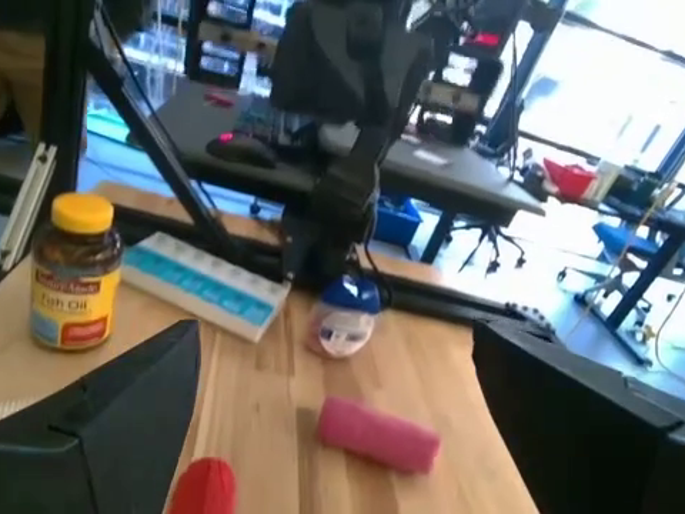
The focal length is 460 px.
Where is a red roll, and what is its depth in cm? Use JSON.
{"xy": [373, 434], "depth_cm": 41.0}
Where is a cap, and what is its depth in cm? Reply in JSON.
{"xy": [82, 209], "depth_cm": 38.1}
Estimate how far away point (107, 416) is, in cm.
6.4
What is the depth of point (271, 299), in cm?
54.6
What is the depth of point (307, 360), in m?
0.514
